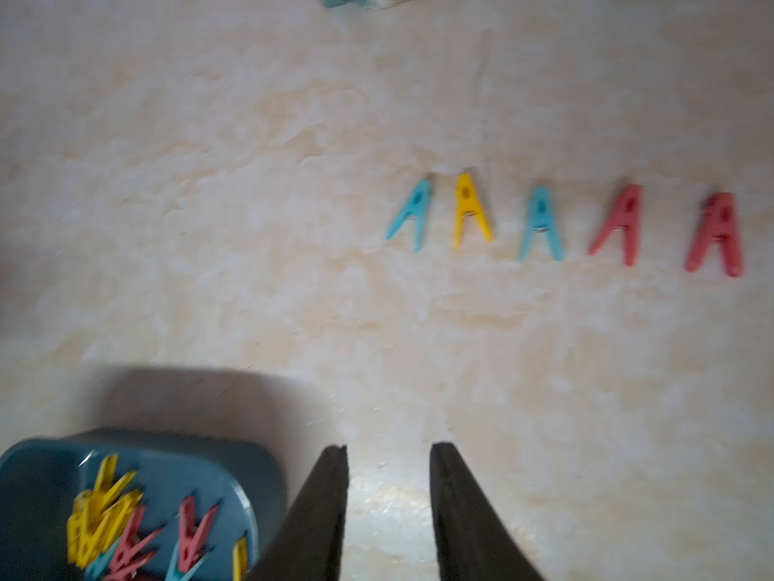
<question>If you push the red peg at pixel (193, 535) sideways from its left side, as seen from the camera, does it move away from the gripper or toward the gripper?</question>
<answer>toward the gripper</answer>
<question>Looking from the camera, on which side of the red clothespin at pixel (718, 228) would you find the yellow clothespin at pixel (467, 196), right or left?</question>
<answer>left</answer>
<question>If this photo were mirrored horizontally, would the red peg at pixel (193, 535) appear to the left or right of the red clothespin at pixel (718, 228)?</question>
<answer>right</answer>
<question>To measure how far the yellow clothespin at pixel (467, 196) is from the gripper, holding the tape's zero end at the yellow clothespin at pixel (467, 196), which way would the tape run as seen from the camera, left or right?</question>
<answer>left</answer>
